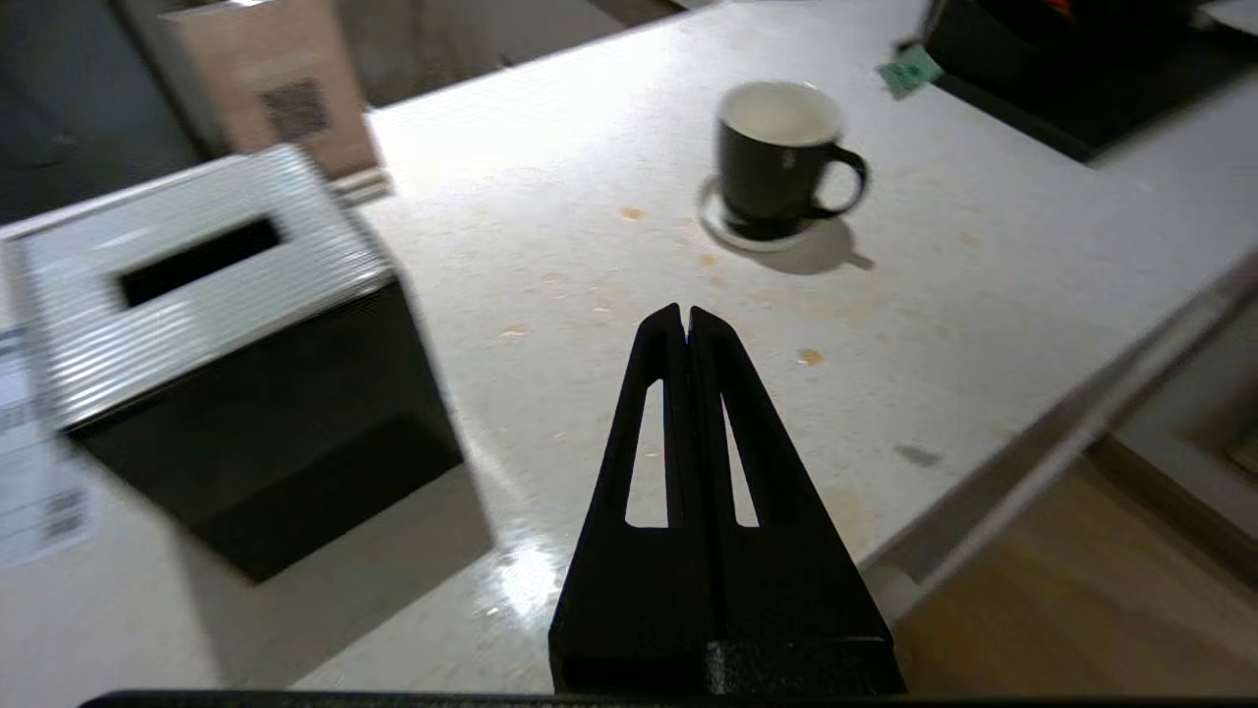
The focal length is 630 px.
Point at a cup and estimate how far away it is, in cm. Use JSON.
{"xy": [779, 136], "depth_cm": 46.6}
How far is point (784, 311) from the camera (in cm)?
47.7
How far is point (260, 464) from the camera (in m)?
0.29
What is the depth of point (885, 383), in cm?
43.6
